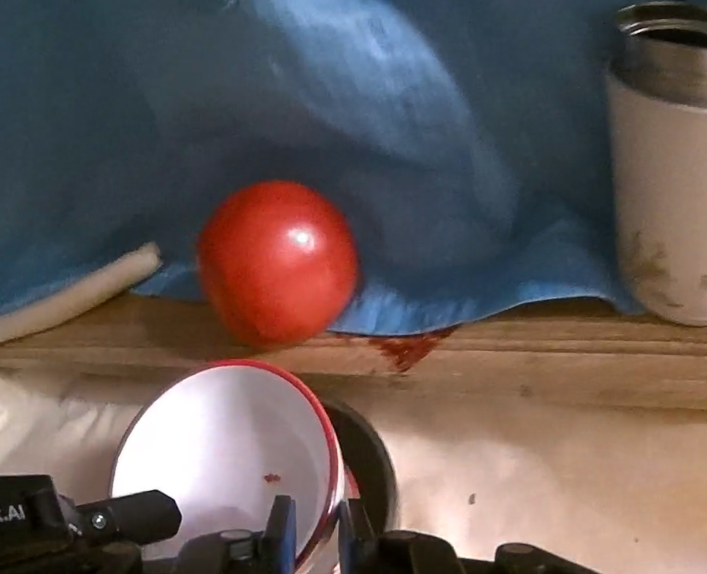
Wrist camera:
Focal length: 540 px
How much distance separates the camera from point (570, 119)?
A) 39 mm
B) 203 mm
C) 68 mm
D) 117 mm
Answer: B) 203 mm
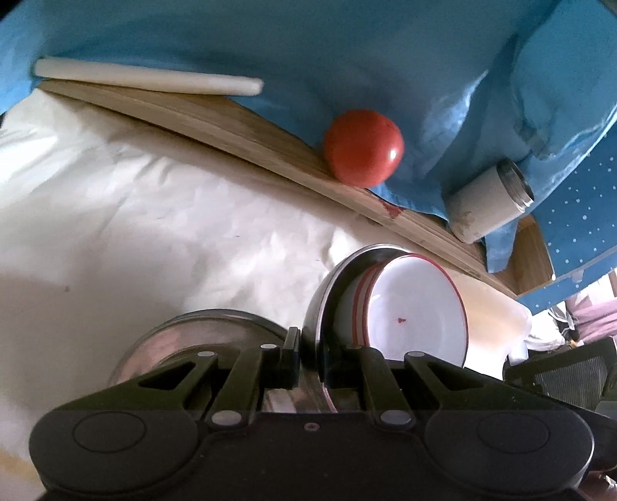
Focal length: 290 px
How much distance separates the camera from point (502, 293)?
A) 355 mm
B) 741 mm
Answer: A) 355 mm
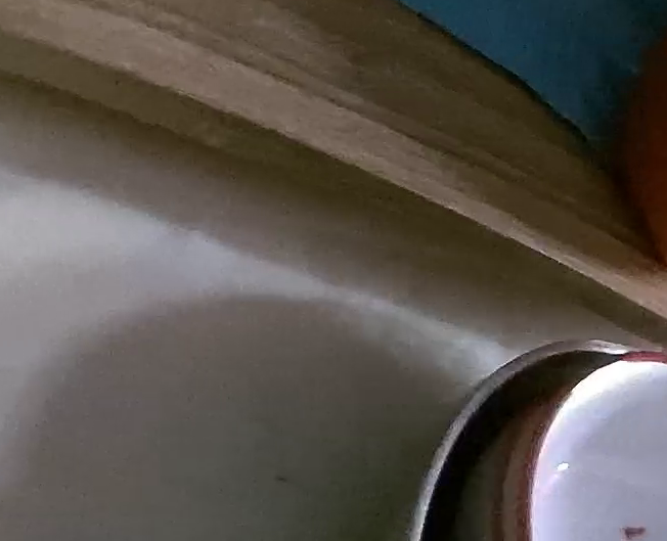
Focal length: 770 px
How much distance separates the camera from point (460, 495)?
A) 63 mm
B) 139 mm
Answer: B) 139 mm
